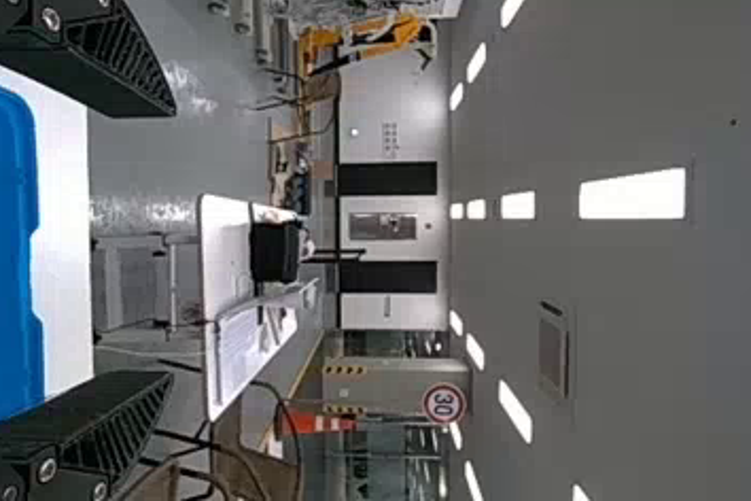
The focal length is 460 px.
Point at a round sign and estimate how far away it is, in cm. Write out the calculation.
Pixel: (442, 400)
Edge pixels: (425, 404), (465, 404)
Span in the image = 465 - 425 = 40 px
Physical span ≈ 44.8 cm
Distance from the camera = focal length * physical span / span in the image = 460 * 44.8 / 40 = 515.2 cm
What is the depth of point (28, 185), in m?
0.411
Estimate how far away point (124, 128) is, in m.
2.163
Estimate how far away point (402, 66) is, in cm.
866.0
